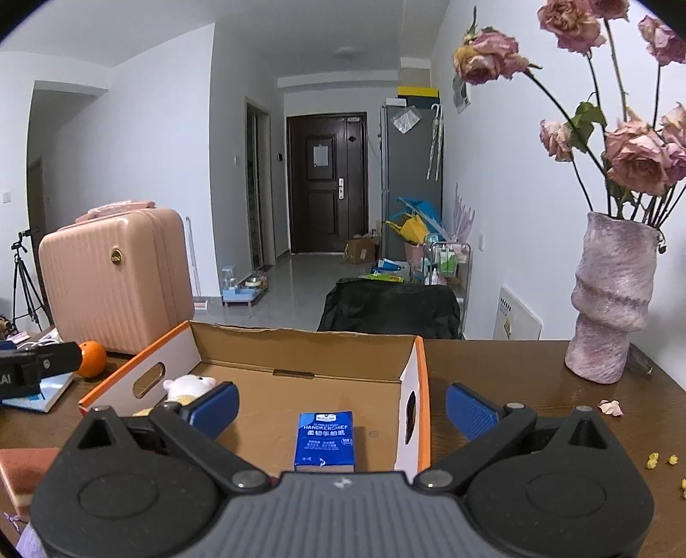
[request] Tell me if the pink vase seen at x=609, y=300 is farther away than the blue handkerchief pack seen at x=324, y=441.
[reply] yes
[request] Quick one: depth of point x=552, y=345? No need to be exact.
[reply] 0.47 meters
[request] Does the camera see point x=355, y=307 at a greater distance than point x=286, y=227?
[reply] no
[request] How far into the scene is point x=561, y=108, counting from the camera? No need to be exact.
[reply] 0.22 meters
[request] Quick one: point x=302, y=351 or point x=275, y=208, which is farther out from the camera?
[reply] point x=275, y=208
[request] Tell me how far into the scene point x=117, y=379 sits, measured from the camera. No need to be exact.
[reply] 0.28 meters
